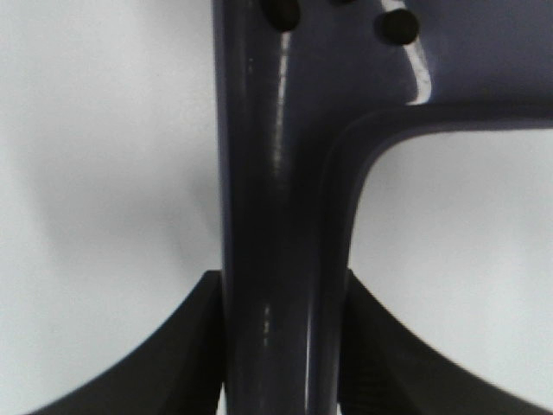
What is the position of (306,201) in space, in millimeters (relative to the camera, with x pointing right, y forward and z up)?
(9, 128, -4)

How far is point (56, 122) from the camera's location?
0.446ft

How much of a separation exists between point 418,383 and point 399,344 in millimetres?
13

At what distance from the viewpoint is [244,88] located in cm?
11.9

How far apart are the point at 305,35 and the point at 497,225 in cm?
10.1

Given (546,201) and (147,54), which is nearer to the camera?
(147,54)

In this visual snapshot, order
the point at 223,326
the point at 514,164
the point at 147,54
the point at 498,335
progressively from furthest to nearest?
the point at 498,335, the point at 514,164, the point at 147,54, the point at 223,326

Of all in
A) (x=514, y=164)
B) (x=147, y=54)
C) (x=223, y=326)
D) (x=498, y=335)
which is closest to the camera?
(x=223, y=326)

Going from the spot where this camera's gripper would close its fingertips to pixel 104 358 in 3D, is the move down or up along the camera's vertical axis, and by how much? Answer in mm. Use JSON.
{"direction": "down", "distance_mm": 34}

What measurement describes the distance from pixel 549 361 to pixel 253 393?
0.133 metres

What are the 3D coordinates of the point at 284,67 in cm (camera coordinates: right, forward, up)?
(0.3, 11.7, 3.3)

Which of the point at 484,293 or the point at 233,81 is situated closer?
the point at 233,81

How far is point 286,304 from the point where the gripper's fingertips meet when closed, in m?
0.009

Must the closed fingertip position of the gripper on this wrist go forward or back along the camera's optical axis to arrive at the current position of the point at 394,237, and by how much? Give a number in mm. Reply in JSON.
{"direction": "forward", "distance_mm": 36}

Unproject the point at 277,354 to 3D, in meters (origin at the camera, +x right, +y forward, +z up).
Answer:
(0.001, 0.129, -0.050)

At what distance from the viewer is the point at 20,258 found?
0.150 m

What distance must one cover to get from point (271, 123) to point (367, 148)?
3.0 centimetres

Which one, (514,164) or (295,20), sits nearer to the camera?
(295,20)

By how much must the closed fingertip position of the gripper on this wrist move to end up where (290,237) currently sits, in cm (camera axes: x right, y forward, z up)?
(0.5, 0.7, 1.7)

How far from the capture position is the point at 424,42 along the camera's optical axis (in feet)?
0.387

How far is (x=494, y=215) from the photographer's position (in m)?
0.157

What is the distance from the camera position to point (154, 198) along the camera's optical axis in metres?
0.146

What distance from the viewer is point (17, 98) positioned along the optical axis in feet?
0.436

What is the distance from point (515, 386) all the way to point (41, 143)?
20.8cm

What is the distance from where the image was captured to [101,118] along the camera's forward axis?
0.136m

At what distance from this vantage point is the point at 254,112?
0.392 feet

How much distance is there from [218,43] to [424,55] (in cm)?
5.9
